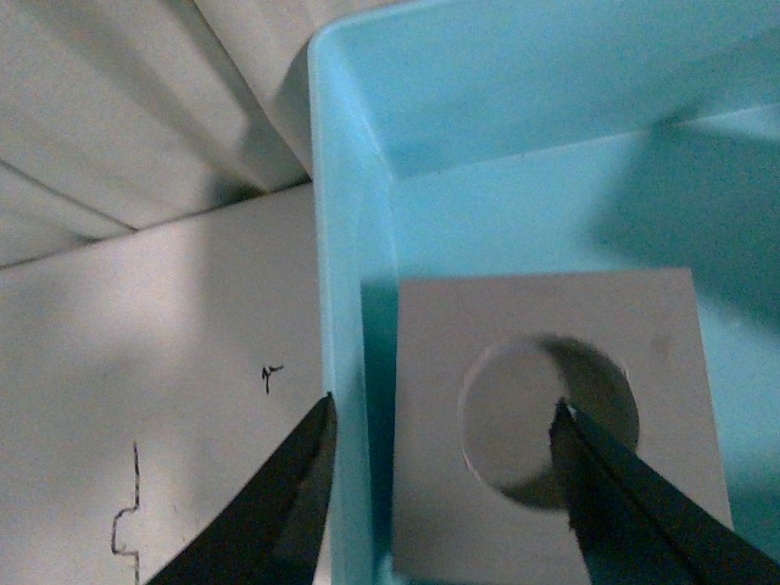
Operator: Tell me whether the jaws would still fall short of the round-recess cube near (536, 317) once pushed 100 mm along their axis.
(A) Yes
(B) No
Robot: (B) No
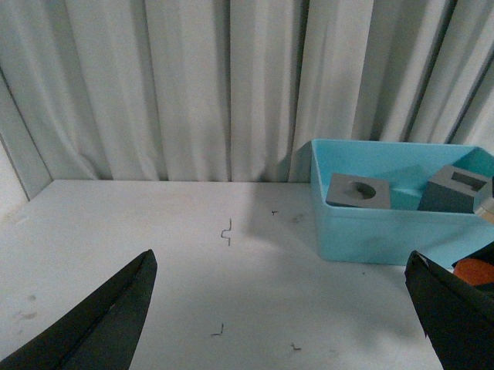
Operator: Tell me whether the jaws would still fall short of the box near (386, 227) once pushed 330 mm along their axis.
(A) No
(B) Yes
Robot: (A) No
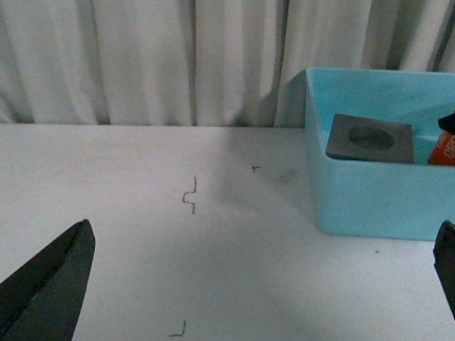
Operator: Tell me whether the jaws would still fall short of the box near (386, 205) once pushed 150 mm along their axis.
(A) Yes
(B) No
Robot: (A) Yes
